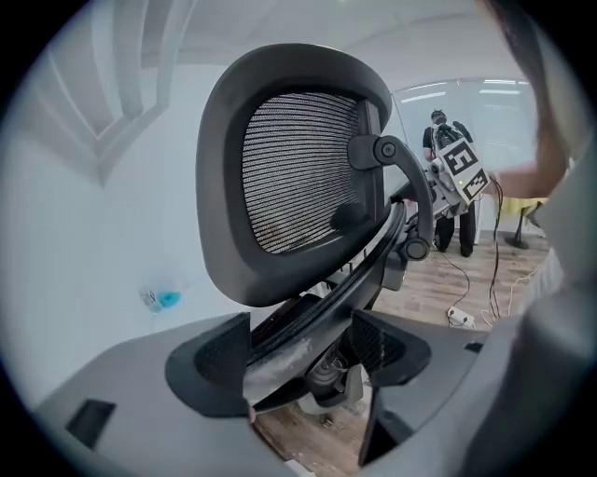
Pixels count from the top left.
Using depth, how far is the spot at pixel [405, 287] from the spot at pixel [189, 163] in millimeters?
They're about 2075 mm apart.

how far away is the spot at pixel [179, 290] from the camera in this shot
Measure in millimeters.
The depth is 721 mm.

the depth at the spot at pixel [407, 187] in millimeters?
Roughly 255 mm from the viewpoint.

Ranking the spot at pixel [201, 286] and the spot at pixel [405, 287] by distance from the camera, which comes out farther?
I'd go with the spot at pixel [405, 287].

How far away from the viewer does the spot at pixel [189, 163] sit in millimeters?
Depth: 706 mm.

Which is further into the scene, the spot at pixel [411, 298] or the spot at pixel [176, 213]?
The more distant is the spot at pixel [411, 298].

